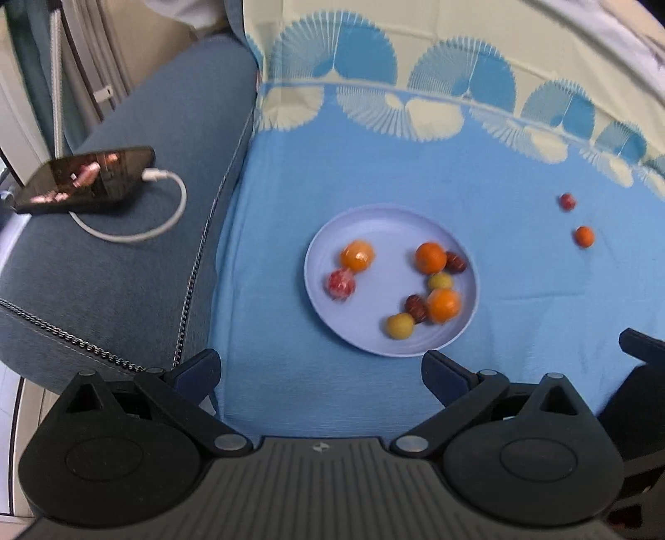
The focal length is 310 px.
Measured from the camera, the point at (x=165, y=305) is 248 millimeters away.
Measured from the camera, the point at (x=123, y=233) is 211 millimeters away.
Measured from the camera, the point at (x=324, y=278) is 344 millimeters away.
